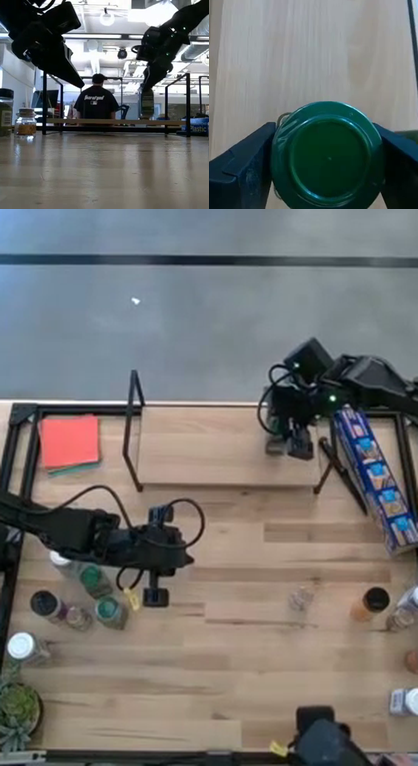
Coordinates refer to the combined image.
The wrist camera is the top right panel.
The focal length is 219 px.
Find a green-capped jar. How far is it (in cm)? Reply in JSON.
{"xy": [328, 155], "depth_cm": 8.1}
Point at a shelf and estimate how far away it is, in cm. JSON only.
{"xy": [304, 32], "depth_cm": 21.8}
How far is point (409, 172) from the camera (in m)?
0.07
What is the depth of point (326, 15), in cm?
22.3
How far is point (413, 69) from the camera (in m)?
0.22
